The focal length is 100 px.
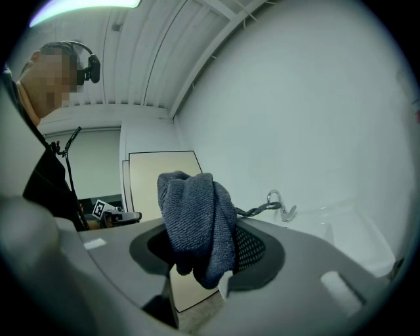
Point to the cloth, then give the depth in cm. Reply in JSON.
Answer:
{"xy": [196, 223], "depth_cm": 6.7}

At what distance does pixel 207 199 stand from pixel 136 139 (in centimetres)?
193.8

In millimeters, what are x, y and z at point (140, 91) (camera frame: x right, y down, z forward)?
(-1231, -1337, 1337)

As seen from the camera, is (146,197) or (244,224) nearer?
(244,224)

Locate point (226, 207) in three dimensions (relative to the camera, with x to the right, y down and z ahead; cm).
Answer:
(1.5, 3.5, 8.0)

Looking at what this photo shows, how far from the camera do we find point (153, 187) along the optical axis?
1.01 metres

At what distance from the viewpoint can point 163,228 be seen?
2.64 inches

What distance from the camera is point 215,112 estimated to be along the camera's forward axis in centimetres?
112.8

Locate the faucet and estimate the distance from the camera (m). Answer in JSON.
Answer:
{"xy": [284, 215], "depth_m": 0.586}

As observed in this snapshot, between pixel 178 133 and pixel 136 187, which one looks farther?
pixel 178 133

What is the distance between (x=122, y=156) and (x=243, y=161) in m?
1.74

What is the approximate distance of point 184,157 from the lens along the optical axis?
1.43 metres

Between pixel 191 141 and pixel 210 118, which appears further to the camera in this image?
pixel 191 141

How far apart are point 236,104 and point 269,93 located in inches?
13.40

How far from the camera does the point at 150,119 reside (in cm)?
171.6

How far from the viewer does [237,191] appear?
98.7cm

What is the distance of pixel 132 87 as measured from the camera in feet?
3.87

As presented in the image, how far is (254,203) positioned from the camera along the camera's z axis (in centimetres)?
83.3

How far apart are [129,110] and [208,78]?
61.89 inches
